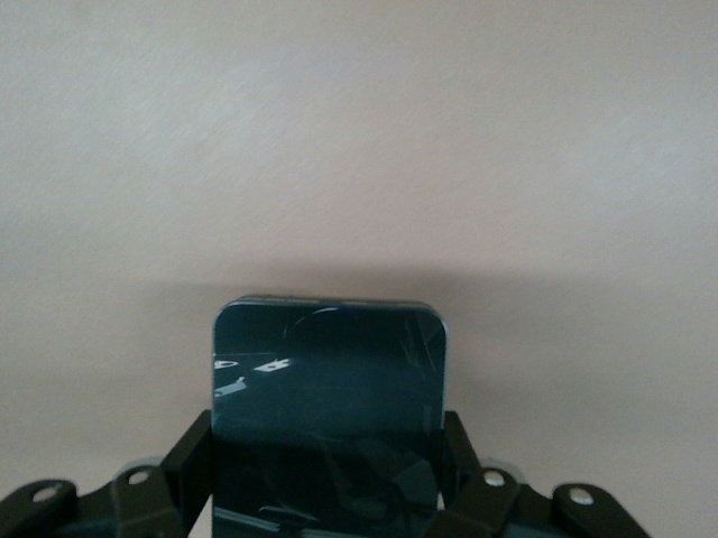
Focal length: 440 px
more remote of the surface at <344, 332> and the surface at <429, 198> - the surface at <429, 198>
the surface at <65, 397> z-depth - 7.7 in
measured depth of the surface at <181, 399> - 7.8 in
